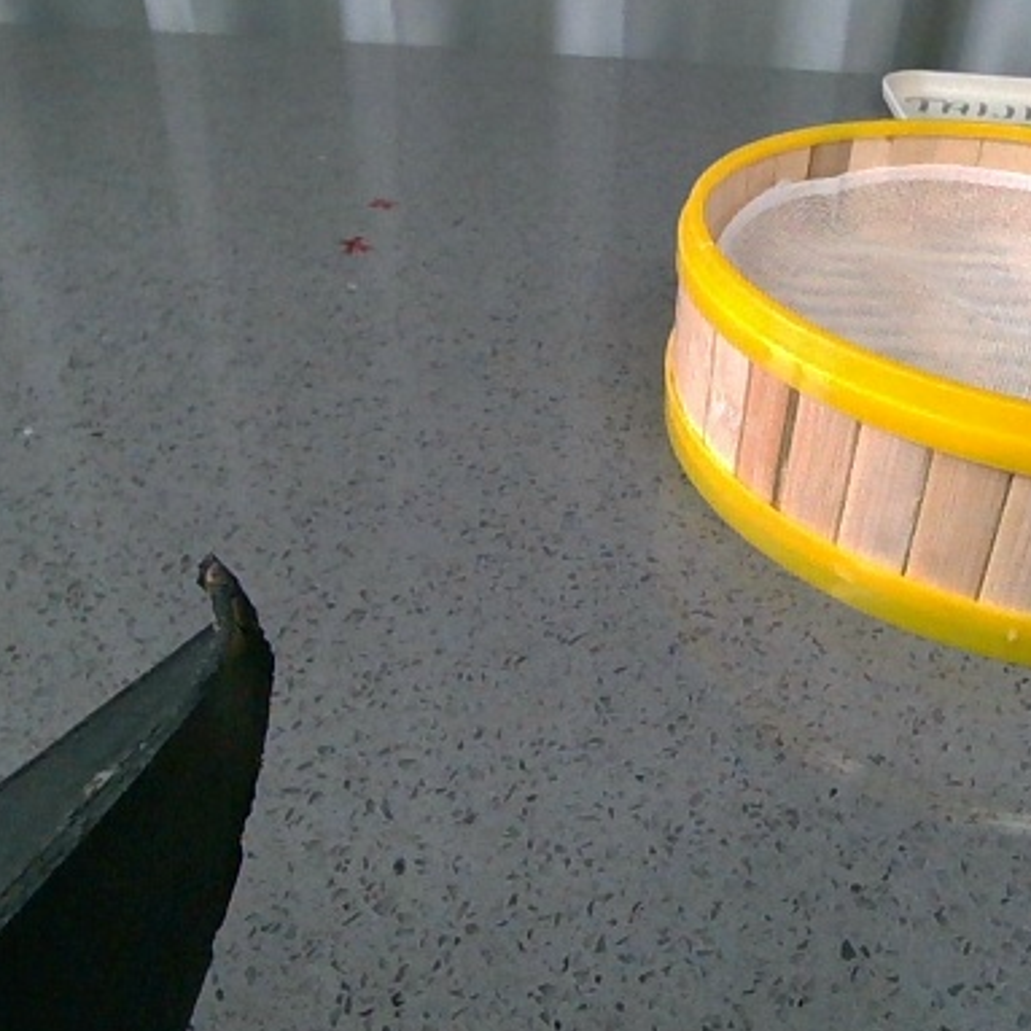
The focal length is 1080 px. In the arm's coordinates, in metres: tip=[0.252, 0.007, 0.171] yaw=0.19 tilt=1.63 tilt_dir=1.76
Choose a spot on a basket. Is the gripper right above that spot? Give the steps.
Basket: at (1018, 526)
Where the gripper would land: below the image
Gap right in the image ≈ 0.082 m
Gap up in the image ≈ 0.116 m
Image right, in the arm's axes = (cos(yaw), sin(yaw)) = (cos(0.19), sin(0.19)) = (0.982, 0.189)
Image up, in the arm's axes = (-sin(yaw), cos(yaw)) = (-0.189, 0.982)
Move = gap right * image right + gap up * image up = 0.082 * (0.982, 0.189) + 0.116 * (-0.189, 0.982) = (0.059, 0.129) m
Goal = tip + move = (0.252, 0.007) + (0.059, 0.129) = (0.311, 0.136) m
Length of the move = sqrt(0.059^2 + 0.129^2) = 0.142 m
Lined up (within 0.02 m)? 0.142 >= 0.02, so no
